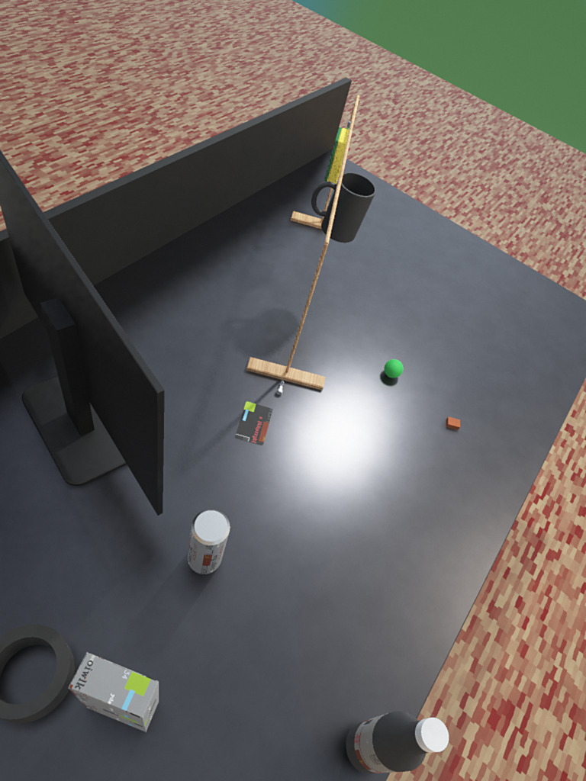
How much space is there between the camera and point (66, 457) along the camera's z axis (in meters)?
0.886

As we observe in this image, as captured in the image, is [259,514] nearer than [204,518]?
No

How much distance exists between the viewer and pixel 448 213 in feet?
10.937

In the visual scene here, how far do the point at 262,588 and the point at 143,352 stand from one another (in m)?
0.509

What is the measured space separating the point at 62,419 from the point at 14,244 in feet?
0.973

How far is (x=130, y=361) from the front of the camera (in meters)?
0.572

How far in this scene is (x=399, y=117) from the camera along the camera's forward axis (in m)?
3.974

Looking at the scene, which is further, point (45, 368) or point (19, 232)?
point (45, 368)

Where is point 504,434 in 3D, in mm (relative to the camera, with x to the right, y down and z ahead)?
(444, 92, 1119)

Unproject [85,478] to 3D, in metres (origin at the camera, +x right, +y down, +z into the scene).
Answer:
(-0.339, 0.144, 0.872)

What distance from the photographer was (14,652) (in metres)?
0.716

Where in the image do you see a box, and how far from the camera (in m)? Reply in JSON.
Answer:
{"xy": [116, 691], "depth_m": 0.563}

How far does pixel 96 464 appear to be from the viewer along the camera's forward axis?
89.0cm

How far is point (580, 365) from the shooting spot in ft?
4.249

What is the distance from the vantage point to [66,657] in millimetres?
688

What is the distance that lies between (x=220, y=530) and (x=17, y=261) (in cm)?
56.8

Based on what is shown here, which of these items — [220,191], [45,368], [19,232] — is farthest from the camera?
[220,191]

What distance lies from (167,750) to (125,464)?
0.422 meters

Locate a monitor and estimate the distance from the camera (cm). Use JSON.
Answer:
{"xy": [83, 361], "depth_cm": 77.5}
